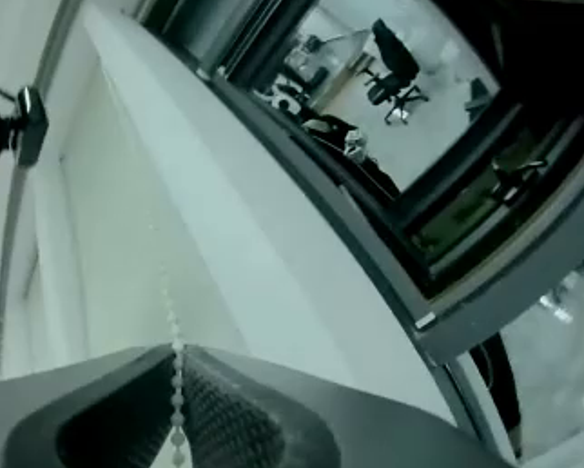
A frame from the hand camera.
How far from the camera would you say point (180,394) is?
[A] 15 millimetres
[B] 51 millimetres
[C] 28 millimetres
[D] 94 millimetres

[D]

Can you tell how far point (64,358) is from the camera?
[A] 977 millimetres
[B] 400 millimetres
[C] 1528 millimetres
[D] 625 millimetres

[D]

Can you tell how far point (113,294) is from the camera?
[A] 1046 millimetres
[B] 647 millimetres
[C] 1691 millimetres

[B]

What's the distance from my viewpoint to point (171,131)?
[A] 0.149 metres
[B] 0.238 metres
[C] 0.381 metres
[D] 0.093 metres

[C]

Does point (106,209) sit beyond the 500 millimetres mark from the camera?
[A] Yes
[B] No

[A]

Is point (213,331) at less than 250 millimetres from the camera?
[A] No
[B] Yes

[A]

